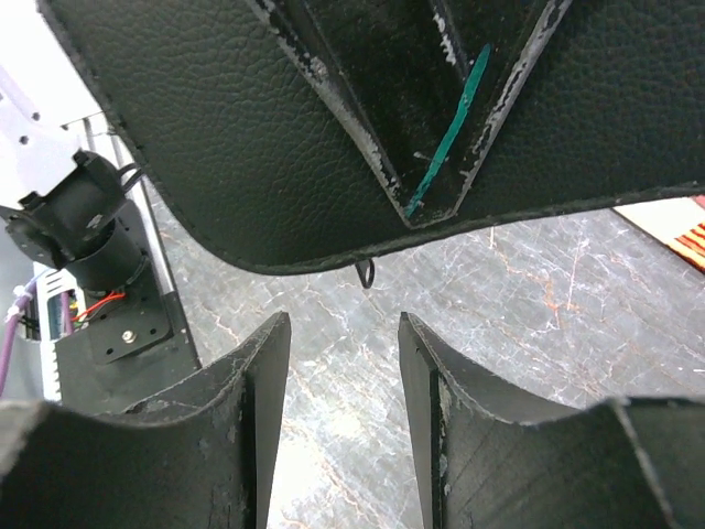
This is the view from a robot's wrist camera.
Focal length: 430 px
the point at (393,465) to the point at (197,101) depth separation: 0.22 m
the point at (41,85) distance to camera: 0.65 m
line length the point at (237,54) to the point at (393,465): 0.30 m
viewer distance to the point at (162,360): 0.38 m
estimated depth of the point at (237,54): 0.09 m
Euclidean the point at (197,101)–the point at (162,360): 0.33 m
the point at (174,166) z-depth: 0.11 m
